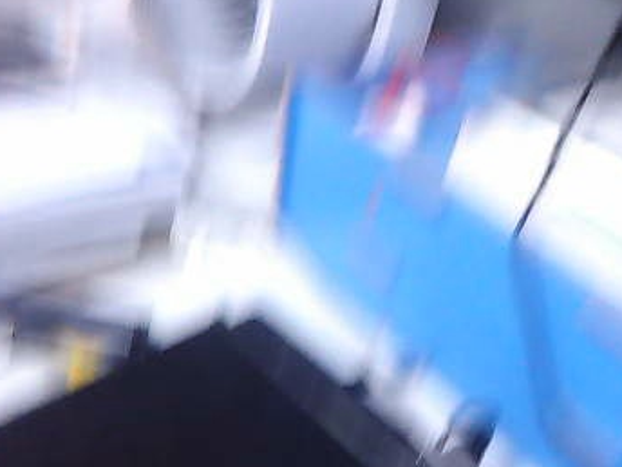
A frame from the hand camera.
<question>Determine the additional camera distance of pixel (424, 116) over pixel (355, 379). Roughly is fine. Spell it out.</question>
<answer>Eight centimetres.</answer>
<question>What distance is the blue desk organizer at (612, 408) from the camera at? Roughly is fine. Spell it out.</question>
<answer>Thirty-four centimetres.</answer>
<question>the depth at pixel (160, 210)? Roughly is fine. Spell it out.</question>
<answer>Sixty-one centimetres.</answer>
